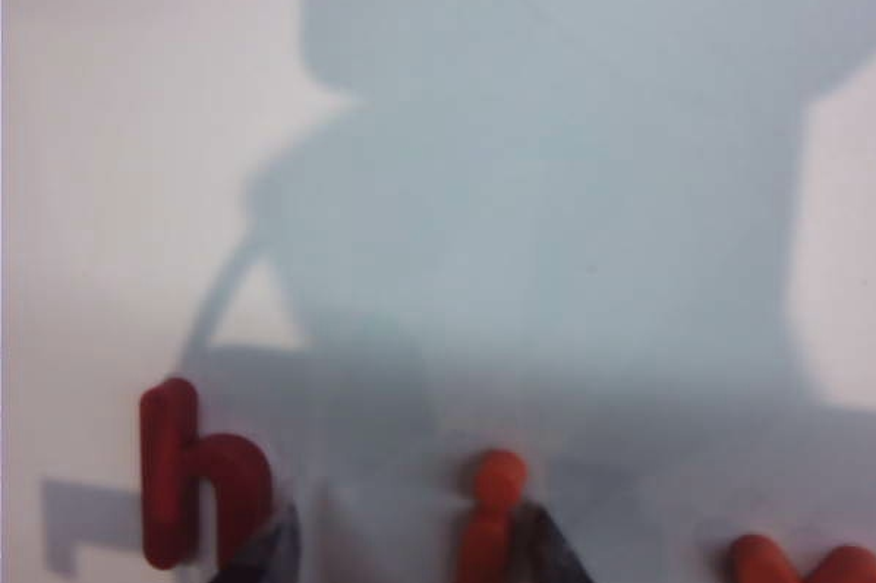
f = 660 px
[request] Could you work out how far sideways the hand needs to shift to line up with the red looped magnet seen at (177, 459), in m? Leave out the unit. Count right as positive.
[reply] -0.036
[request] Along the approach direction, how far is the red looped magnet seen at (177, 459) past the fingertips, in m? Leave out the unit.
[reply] 0.008
